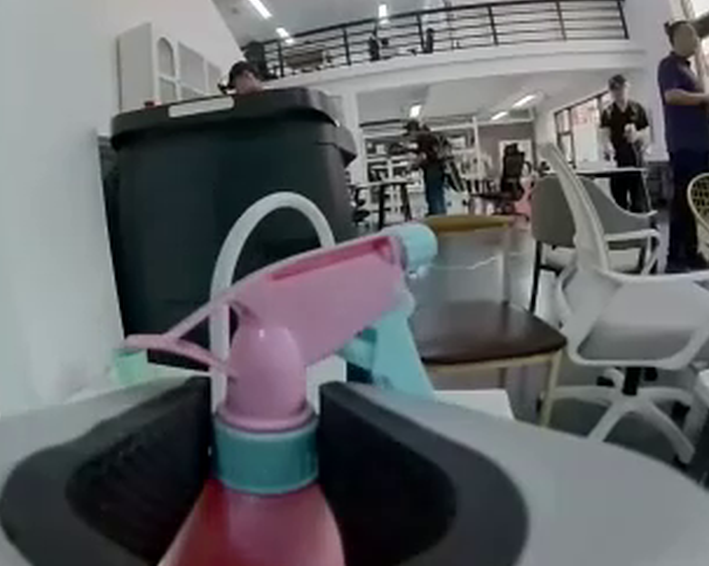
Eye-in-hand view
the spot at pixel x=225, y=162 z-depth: 65.6 cm
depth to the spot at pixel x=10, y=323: 43.4 cm
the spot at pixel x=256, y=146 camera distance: 65.9 cm
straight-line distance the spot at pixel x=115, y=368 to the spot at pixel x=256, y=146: 51.3 cm
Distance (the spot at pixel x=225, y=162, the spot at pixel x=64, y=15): 46.8 cm
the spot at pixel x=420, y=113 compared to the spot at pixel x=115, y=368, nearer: the spot at pixel x=115, y=368
